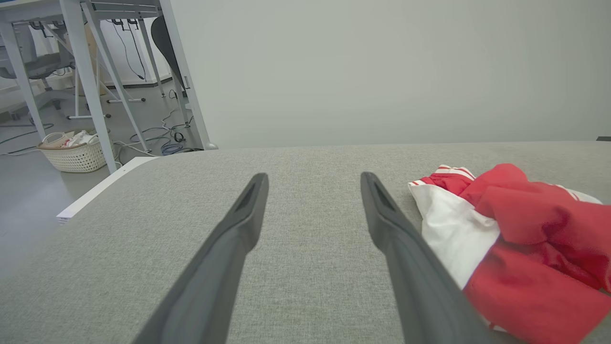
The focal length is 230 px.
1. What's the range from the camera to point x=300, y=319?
0.187 m.
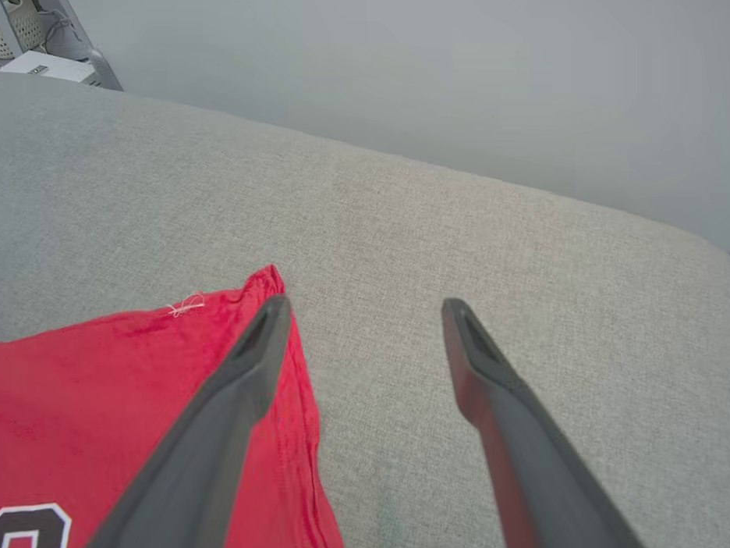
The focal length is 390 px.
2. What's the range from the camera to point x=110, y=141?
0.400 m.
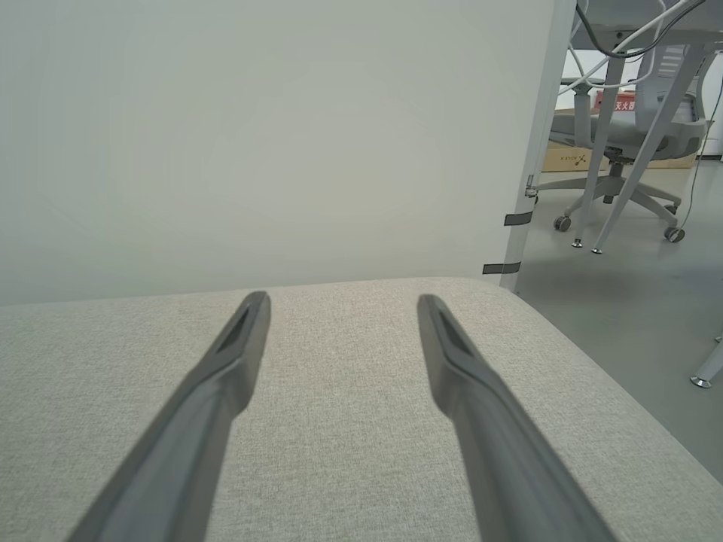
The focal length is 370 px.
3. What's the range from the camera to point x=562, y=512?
0.056 m.
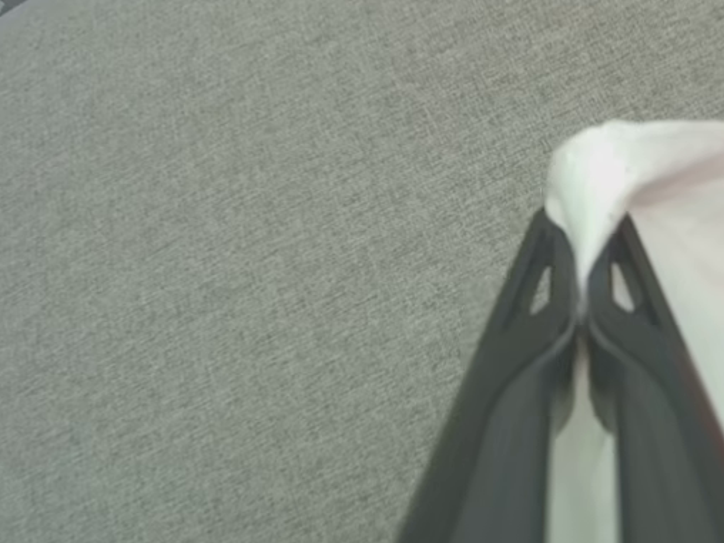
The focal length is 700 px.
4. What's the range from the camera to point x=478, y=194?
0.195 m.
